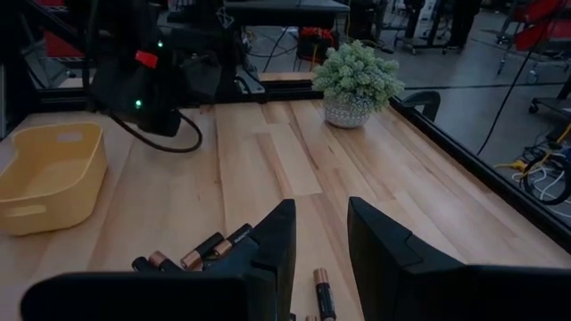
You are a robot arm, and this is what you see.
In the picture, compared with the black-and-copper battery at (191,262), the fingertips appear higher.
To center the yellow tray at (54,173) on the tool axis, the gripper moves 329 mm to the left and 97 mm down.
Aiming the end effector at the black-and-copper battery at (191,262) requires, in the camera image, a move down.
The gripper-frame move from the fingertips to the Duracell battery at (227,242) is 77 mm to the left, 135 mm down and 166 mm forward.
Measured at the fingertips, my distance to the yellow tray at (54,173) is 433 mm.
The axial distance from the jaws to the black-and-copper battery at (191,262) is 141 mm.
